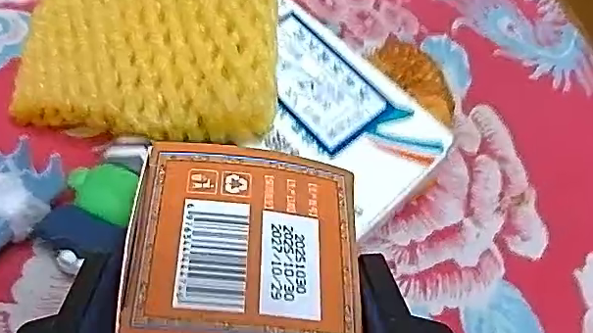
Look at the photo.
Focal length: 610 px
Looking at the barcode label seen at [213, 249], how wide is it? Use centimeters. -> ~1.2 cm.
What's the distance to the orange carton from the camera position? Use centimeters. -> ~9.9 cm.
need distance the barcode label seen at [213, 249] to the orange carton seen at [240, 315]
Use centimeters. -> ~1.4 cm.
